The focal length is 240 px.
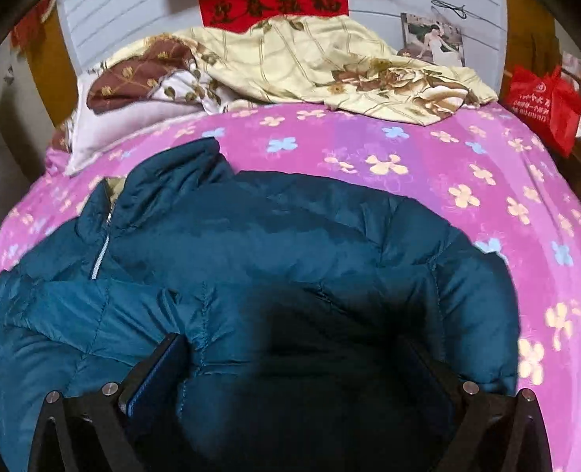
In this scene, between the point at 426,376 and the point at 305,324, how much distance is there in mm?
58

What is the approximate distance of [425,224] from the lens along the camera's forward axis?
5.16 inches

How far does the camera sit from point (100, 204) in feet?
0.697

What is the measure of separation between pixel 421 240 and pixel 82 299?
24.3cm

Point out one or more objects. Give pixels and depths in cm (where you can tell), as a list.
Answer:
- red bag (545, 106)
- cream flowered cover (324, 63): 50.5 cm
- jacket (284, 231): 13.3 cm

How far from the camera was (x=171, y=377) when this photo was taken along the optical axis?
8.3cm

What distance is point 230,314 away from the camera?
110 millimetres

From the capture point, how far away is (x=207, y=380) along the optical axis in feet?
0.302

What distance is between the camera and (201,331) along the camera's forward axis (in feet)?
0.366

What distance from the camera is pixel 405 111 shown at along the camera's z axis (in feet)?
1.099

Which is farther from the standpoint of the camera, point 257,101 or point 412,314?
point 257,101

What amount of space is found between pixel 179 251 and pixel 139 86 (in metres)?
0.500

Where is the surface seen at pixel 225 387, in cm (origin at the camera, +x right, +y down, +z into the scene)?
(-2.8, 6.5, 8.8)

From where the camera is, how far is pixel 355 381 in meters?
0.089

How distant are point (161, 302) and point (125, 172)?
313mm

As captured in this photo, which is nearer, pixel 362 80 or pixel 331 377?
pixel 331 377

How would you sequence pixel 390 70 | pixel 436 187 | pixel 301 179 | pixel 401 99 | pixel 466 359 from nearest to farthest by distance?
pixel 466 359
pixel 301 179
pixel 436 187
pixel 401 99
pixel 390 70

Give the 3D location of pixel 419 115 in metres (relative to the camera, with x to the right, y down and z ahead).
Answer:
(0.211, -0.207, 0.327)
